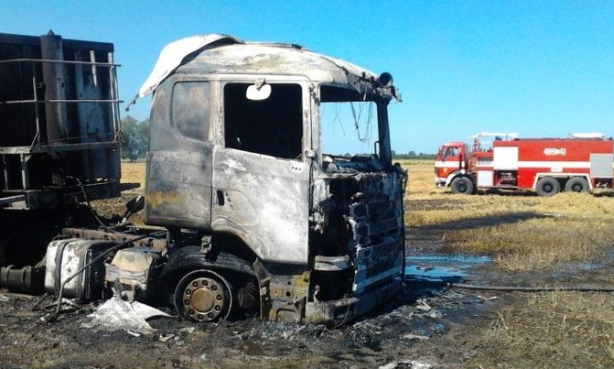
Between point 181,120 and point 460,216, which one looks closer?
point 181,120

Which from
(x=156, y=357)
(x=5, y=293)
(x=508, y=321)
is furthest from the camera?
(x=5, y=293)

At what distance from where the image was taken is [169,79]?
6.56 metres

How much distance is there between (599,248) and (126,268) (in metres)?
9.77

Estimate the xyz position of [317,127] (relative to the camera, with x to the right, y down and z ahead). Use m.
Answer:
(0.10, -0.57, 6.10)

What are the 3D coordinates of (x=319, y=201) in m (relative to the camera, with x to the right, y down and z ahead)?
(0.12, 0.17, 5.93)

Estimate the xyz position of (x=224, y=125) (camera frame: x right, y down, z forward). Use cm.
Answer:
(-86, -61, 632)

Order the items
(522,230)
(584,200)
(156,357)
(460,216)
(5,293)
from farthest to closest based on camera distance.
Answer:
1. (584,200)
2. (460,216)
3. (522,230)
4. (5,293)
5. (156,357)

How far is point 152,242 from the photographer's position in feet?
24.4

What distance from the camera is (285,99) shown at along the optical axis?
7.39 m

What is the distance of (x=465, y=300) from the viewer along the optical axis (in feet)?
25.9

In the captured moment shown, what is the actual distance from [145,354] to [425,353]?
2656 mm

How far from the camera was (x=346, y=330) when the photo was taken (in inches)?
248

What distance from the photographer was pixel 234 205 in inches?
247

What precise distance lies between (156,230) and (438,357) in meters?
4.79

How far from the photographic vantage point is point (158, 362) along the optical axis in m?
5.62

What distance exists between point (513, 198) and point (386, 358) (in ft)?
77.7

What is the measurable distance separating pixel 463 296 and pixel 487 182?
22.6m

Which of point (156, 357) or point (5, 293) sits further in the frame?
point (5, 293)

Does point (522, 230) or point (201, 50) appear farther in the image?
point (522, 230)

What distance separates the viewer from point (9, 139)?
26.2 ft

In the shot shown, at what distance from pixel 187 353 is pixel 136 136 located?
107 ft

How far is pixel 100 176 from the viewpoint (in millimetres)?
8785
